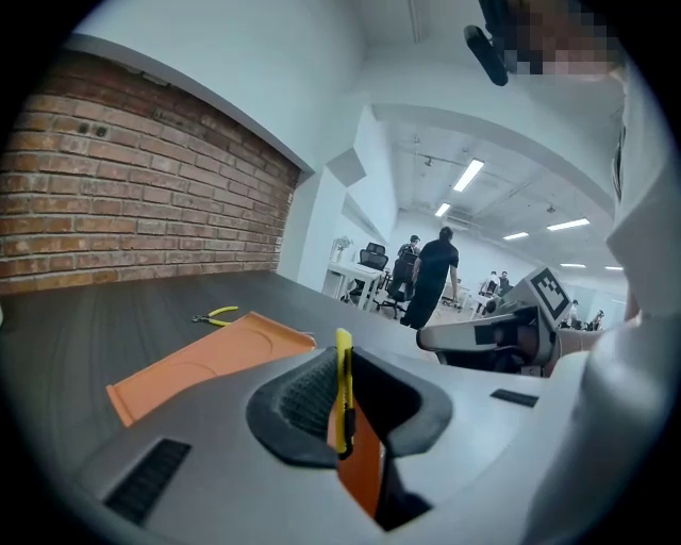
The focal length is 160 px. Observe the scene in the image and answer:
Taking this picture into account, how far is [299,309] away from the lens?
0.505 m

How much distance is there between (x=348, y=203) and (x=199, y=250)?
1.545m

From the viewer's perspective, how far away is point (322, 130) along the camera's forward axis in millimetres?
865

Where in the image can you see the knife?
[343,384]

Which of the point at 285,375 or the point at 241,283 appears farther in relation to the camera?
the point at 241,283

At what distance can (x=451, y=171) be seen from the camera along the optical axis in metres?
2.609

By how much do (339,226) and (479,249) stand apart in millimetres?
4817

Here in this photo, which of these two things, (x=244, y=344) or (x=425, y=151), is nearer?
(x=244, y=344)

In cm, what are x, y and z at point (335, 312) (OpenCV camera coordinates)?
(-1.8, 15.0, 55.9)

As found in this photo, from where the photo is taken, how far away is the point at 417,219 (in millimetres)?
4652

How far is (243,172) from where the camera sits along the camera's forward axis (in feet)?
2.166

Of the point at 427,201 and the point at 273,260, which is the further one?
the point at 427,201

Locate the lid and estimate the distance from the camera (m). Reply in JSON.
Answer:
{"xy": [202, 361], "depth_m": 0.145}

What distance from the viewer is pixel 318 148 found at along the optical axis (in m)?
0.910

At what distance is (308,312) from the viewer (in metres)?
0.504

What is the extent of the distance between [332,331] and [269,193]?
2.836 ft

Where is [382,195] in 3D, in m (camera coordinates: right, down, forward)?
(0.764, -1.379, 2.736)

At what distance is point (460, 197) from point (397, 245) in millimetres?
2308

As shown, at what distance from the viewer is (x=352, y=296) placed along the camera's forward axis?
324.9cm
